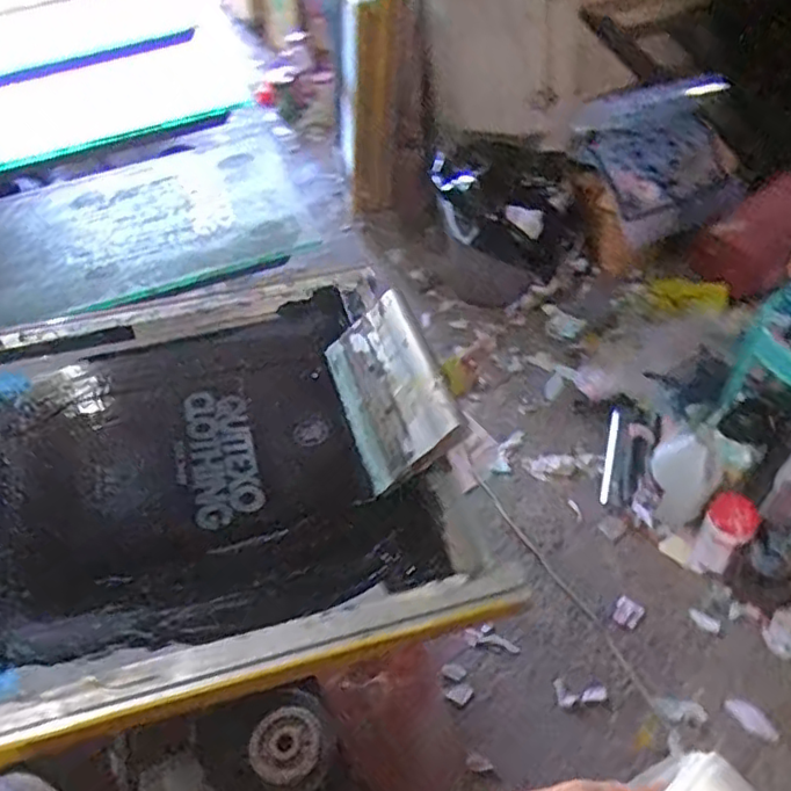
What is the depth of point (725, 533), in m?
1.478
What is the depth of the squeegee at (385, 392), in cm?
79.4
